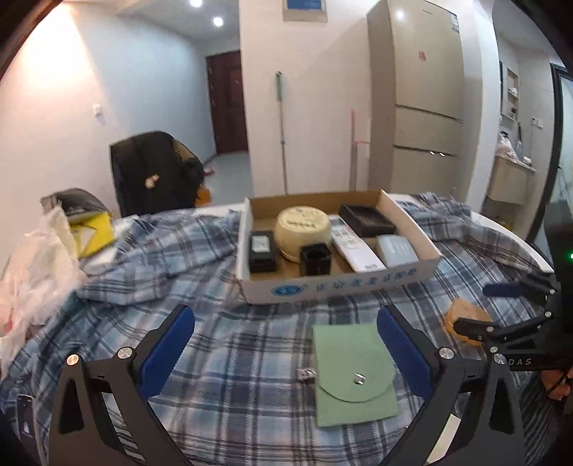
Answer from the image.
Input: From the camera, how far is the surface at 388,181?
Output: Roughly 1.23 m.
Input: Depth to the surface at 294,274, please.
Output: Roughly 0.26 m.
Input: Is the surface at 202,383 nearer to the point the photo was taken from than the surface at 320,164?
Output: Yes.
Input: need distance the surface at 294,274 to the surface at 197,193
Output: Roughly 1.36 m.
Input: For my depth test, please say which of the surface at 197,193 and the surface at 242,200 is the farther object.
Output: The surface at 242,200.
